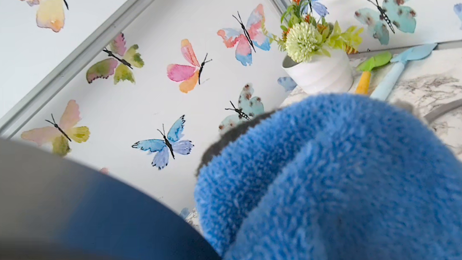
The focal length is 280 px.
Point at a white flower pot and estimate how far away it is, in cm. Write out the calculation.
Position in the image: (324, 74)
Edges: (292, 77), (350, 68)
Size in pixels = √((350 − 292)² + (77 − 68)²) = 59 px
True size ≈ 12.0 cm
Depth = focal length × true size / size in pixels = 280 × 12.0 / 59 = 56.9 cm
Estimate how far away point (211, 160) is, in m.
0.084
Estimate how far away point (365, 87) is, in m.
0.524
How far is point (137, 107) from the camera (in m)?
0.685
